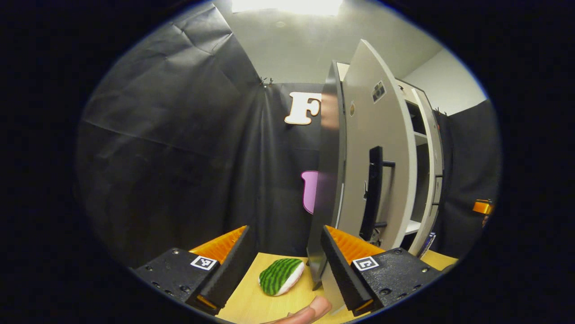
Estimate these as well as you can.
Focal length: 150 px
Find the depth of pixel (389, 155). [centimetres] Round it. It's 17 cm away.
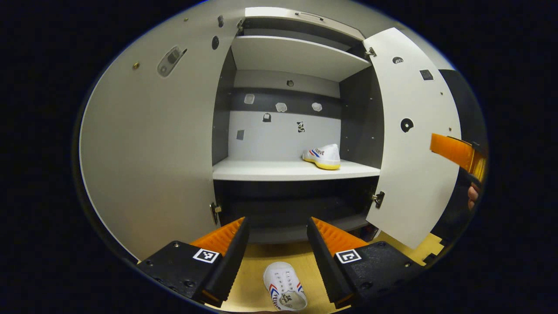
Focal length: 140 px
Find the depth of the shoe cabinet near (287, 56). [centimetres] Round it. It's 38 cm away.
